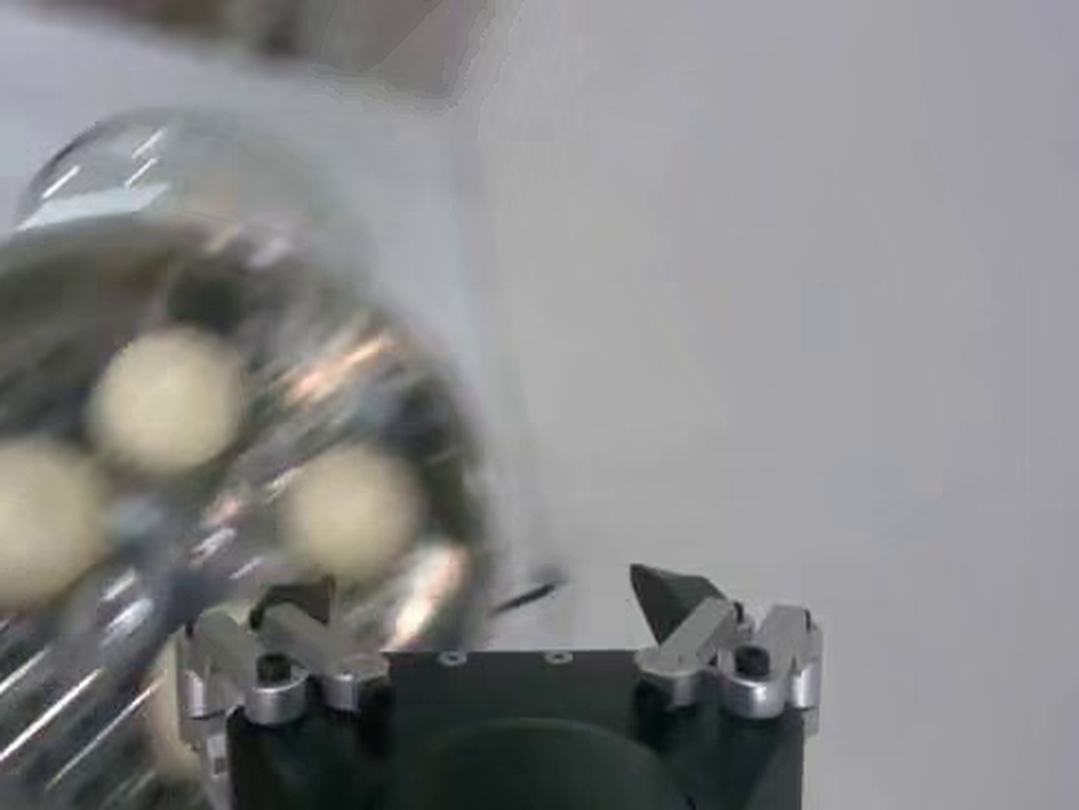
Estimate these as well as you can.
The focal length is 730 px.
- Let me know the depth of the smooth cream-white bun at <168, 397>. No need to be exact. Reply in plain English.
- Roughly 376 mm from the viewpoint.
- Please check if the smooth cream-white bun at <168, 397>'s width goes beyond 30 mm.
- yes
